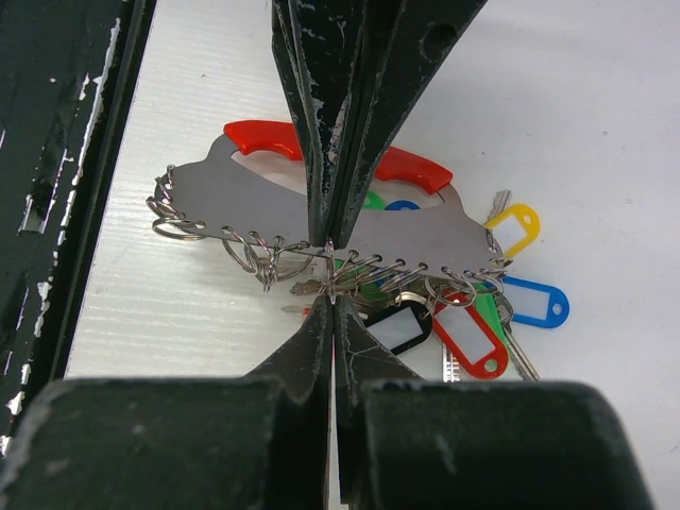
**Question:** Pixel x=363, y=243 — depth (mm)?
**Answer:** Roughly 169 millimeters from the viewpoint.

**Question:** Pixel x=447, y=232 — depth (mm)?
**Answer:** Roughly 185 millimeters from the viewpoint.

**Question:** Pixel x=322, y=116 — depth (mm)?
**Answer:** Roughly 110 millimeters from the viewpoint.

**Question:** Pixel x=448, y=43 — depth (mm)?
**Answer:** Roughly 96 millimeters from the viewpoint.

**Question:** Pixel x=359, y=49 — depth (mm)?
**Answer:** Roughly 98 millimeters from the viewpoint.

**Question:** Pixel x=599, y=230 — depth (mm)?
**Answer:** Roughly 231 millimeters from the viewpoint.

